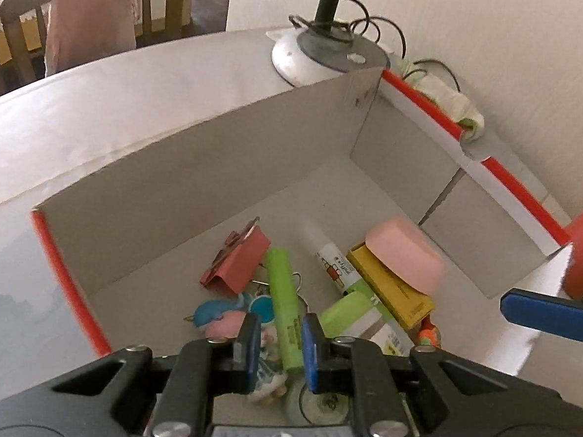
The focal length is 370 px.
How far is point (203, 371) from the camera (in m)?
0.085
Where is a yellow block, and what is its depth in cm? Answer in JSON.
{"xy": [409, 305], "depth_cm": 24.0}
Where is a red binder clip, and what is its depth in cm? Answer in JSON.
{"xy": [234, 264], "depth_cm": 23.7}
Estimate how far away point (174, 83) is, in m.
0.382
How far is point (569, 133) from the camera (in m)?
0.397
